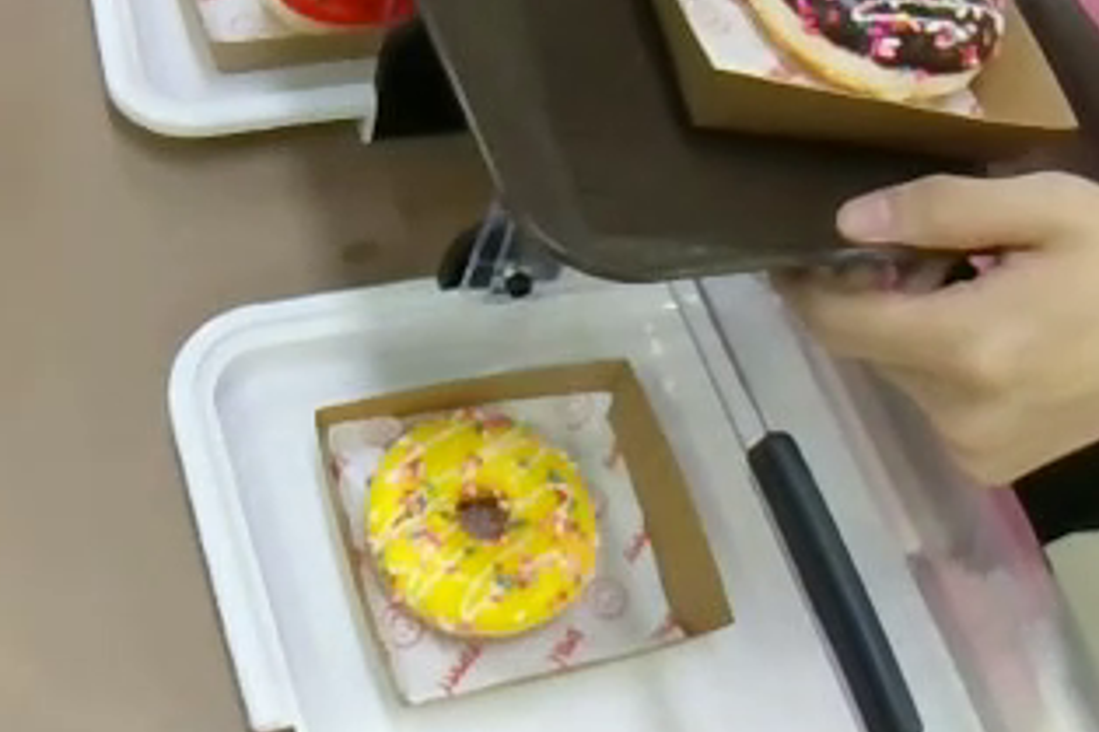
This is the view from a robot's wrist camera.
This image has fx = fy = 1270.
Looking through the camera, the yellow donut is about 499mm away.
